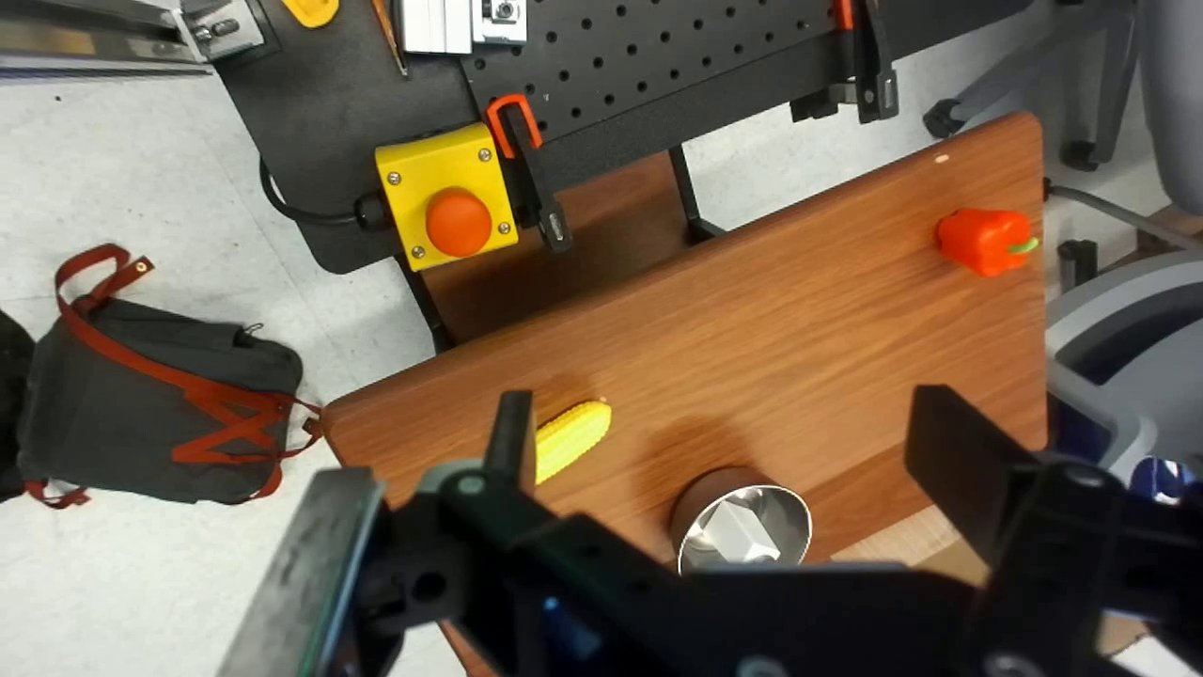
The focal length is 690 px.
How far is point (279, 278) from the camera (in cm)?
114.1
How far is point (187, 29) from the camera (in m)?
0.372
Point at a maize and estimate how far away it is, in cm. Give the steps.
Location: (570, 439)
Edges: (554, 418), (581, 456)
Size in the image = √((581 − 554)² + (456 − 418)²) = 47 px
Actual size ≈ 3.6 cm
Distance from the camera = focal length × actual size ÷ size in the image = 690 × 3.6 ÷ 47 = 52.9 cm
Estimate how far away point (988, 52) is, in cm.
138.4
